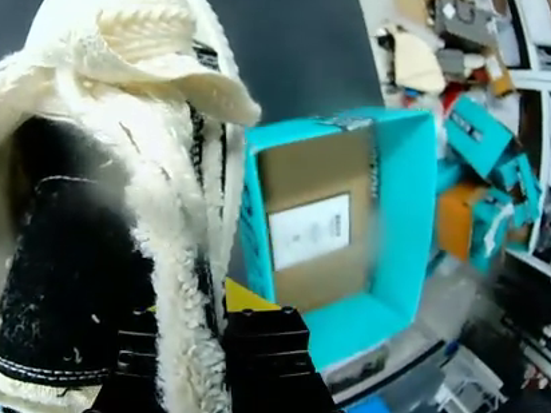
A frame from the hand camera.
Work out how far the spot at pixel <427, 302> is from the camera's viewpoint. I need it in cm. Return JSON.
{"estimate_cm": 176}
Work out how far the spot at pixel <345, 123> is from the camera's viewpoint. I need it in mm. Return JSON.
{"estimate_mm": 319}
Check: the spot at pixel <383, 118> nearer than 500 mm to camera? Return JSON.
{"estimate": true}
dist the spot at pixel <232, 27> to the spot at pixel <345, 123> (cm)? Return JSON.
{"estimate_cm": 23}
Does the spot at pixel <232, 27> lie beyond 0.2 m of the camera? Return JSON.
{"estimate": true}
